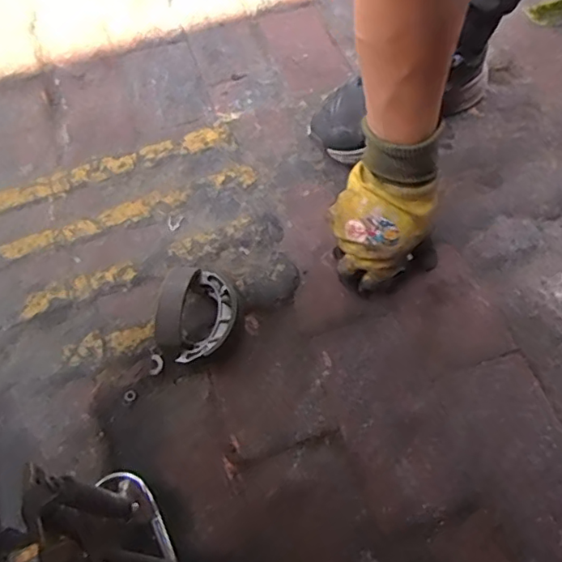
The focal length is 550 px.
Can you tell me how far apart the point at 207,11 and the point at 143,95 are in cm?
19.9

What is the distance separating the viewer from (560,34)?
796 mm

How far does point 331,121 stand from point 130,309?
310 millimetres

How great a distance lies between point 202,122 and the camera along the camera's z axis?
0.716 meters

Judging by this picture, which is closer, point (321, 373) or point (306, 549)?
point (306, 549)

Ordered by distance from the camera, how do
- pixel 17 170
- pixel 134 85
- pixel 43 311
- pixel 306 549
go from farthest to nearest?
1. pixel 134 85
2. pixel 17 170
3. pixel 43 311
4. pixel 306 549

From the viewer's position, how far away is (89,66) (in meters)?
0.785

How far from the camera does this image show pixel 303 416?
0.523 metres

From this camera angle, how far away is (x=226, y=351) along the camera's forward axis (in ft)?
1.829

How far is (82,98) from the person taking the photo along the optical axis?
75.2 centimetres

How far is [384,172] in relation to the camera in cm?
49.0

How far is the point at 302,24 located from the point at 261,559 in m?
0.710

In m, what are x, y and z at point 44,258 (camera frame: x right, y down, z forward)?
(-0.265, -0.025, 0.617)

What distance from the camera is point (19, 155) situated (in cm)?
70.1

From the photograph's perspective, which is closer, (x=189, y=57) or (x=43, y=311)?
(x=43, y=311)

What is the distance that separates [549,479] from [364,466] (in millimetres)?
163

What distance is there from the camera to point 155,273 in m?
0.601

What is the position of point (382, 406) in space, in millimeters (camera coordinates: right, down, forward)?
(97, 120, 524)

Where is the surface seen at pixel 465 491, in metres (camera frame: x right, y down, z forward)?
(0.163, 0.186, 0.489)

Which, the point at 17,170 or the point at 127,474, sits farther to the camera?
the point at 17,170

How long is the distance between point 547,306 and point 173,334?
15.22 inches

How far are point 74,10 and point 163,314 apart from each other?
577mm

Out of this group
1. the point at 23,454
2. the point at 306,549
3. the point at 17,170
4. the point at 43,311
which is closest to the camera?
the point at 306,549
